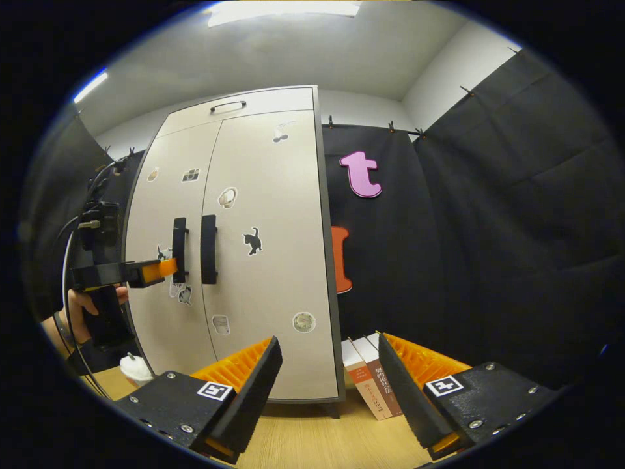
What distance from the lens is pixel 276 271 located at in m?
0.376

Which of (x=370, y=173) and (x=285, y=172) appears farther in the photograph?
(x=370, y=173)

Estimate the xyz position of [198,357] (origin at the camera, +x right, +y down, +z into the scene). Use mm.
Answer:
(-257, 302, 333)

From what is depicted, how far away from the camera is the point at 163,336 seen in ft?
1.103

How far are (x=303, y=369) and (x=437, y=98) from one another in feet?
6.993

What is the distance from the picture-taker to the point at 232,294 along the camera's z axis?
36.5 centimetres

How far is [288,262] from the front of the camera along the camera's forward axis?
1.246ft

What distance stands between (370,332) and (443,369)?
2.741 ft

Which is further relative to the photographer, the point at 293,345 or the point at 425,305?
the point at 425,305

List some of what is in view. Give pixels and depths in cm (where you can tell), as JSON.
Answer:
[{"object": "cabinet", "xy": [272, 261], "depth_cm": 37.9}, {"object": "white cup", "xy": [135, 369]}]

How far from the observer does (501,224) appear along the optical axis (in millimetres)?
546

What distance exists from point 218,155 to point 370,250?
70.4 centimetres

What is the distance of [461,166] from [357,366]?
98.4cm

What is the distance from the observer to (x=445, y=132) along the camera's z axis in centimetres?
80.1

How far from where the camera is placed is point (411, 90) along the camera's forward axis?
1512 millimetres

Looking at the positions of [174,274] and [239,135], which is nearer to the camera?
[174,274]

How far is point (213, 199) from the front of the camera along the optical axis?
1.323 feet

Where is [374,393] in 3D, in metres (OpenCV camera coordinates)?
(0.130, 0.398, 0.317)
